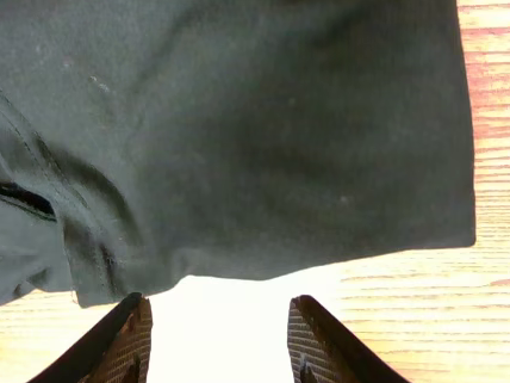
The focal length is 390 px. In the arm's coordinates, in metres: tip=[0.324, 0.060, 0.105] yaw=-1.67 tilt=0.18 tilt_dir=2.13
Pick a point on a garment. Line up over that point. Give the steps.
Garment: pixel (132, 124)
Going straight down, the gripper lands at: (251, 129)
Gap right in the image ~ -0.060 m
Gap up in the image ~ -0.001 m
Image right, in the arm's axes = (cos(yaw), sin(yaw)) = (cos(-1.67), sin(-1.67)) = (-0.099, -0.995)
Image up, in the arm's axes = (-sin(yaw), cos(yaw)) = (0.995, -0.099)
Move = gap right * image right + gap up * image up = -0.060 * (-0.099, -0.995) + (-0.001) * (0.995, -0.099) = (0.005, 0.060) m
New position = tip + move = (0.324, 0.060) + (0.005, 0.060) = (0.329, 0.120) m
Length of the move = sqrt(0.005**2 + 0.060**2) = 0.060 m
Lined up already (within 0.02 m)? 0.060 >= 0.02, so no
